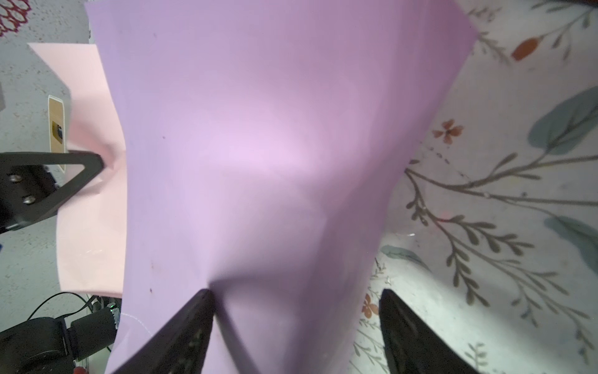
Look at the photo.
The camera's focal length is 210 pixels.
1. Which one is deeper in the image, the spot at <462, 162> or the spot at <176, 361>?
spot at <462, 162>
2. Depth reading at the spot at <179, 351>? Report lengths in millimeters. Number only.
68
3. Camera-to-spot at <495, 231> range? Report lengths in millimeters. Number only.
93
